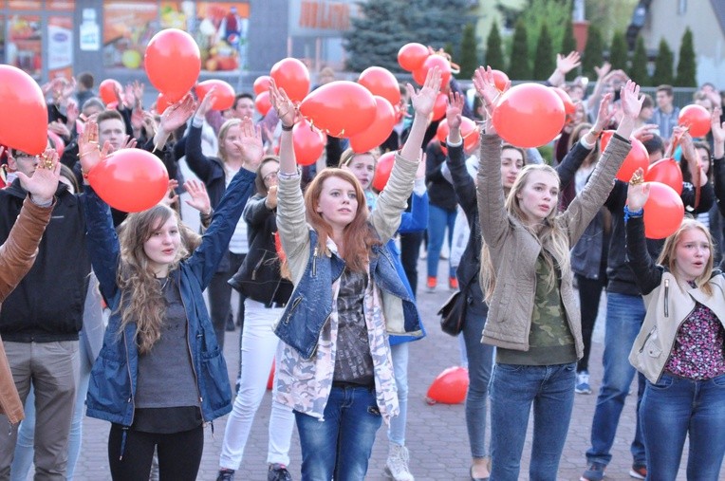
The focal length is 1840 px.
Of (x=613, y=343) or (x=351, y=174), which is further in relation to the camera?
(x=613, y=343)

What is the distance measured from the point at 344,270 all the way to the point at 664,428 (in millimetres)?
1900

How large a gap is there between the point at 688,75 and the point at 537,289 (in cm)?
4075

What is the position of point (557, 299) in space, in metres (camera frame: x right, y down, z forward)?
(0.92, 0.28, 8.69)

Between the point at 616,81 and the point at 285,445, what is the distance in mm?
15783

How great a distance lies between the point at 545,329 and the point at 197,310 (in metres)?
1.65

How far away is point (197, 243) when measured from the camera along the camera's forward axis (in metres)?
8.89

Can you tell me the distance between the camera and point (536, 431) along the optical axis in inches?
344

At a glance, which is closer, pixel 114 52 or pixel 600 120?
pixel 600 120

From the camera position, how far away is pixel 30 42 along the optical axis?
47.3 metres

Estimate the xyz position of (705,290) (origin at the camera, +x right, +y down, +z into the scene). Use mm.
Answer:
(1715, 251, 9176)

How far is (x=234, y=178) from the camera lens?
867 centimetres

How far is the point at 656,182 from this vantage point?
10042 mm

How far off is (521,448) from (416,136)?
1584 millimetres

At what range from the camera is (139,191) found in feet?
26.2

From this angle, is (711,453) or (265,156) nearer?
(711,453)

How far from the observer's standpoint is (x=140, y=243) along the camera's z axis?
8.34 m

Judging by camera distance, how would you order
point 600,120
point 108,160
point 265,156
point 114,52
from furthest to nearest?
point 114,52, point 265,156, point 600,120, point 108,160

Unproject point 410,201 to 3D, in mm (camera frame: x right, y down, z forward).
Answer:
(329, -267, 12585)

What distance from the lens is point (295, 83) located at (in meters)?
13.0

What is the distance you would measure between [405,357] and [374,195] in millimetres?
1034

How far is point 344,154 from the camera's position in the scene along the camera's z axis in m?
11.5

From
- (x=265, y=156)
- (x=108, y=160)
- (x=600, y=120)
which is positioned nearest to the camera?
(x=108, y=160)
